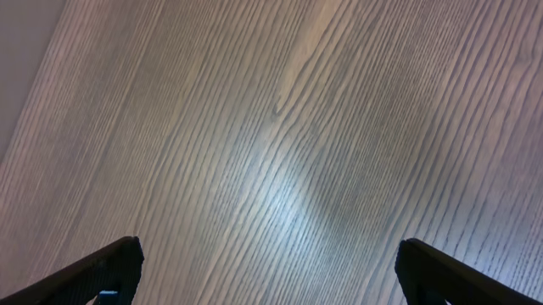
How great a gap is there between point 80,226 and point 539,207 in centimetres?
53.9

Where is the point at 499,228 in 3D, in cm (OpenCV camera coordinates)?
(22.8, 7.6, 27.0)

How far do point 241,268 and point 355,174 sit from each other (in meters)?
0.17

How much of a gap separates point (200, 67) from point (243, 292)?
285mm

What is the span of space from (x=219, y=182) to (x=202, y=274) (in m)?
0.11

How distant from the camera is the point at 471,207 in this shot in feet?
0.91

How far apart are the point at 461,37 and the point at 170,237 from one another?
1.342 feet

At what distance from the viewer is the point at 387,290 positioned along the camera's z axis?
0.29 meters

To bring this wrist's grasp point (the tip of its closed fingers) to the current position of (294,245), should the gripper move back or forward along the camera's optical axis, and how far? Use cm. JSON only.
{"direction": "forward", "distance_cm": 21.8}

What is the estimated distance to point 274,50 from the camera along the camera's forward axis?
339mm

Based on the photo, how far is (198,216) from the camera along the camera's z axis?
1.121 feet

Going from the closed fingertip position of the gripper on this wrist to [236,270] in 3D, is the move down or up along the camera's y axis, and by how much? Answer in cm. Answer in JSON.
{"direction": "down", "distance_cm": 10.7}

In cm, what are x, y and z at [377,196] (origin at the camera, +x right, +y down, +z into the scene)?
(11.7, 4.9, 29.8)

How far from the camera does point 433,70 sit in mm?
296

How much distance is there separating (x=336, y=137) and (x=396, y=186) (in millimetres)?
83

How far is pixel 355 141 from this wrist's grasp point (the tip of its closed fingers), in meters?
0.24

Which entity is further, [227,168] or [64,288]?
[227,168]

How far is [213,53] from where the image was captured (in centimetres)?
35.8

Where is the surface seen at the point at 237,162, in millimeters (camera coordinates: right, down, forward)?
(-38, 13, 337)

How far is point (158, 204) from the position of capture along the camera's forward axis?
0.35m

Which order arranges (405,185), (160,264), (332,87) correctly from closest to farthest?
1. (405,185)
2. (332,87)
3. (160,264)

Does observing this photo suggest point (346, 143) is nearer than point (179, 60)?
Yes

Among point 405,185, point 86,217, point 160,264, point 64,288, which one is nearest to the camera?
point 64,288

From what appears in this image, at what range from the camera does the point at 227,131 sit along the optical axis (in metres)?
0.34

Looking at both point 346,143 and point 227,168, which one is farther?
point 227,168

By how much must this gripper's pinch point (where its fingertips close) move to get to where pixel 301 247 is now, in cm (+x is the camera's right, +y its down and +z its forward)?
(3.7, 7.4, 21.6)

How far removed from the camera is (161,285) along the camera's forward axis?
1.130 ft
